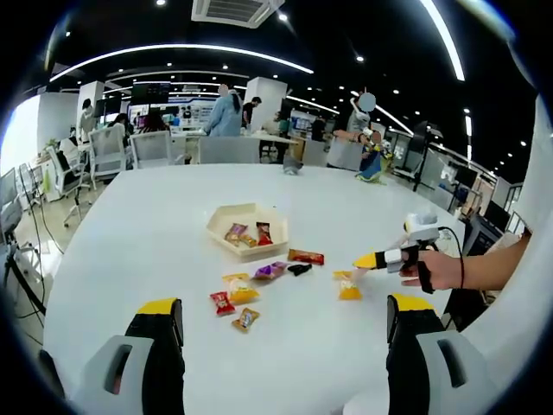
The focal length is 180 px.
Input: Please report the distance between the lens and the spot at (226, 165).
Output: approx. 1004mm
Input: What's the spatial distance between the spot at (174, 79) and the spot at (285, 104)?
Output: approx. 4435mm
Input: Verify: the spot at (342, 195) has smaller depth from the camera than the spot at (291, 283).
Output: no
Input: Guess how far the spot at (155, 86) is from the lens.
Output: approx. 1634mm
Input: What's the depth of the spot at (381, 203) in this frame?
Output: approx. 902mm
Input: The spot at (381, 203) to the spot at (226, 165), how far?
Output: approx. 900mm
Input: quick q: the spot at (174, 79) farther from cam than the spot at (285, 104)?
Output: yes
